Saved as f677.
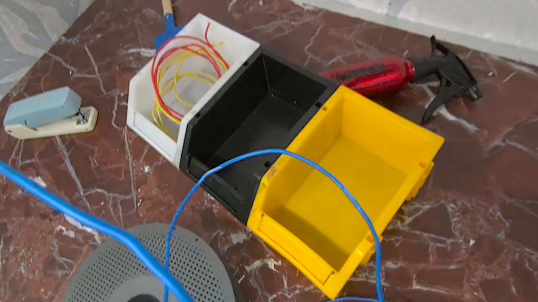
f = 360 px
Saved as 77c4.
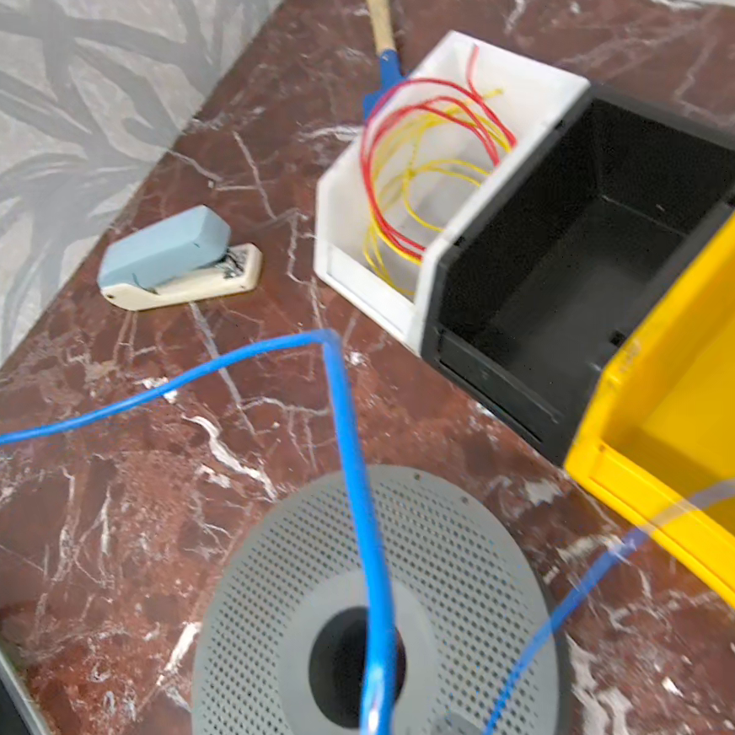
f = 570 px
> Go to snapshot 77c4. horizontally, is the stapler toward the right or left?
left
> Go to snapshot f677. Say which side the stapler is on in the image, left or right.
left
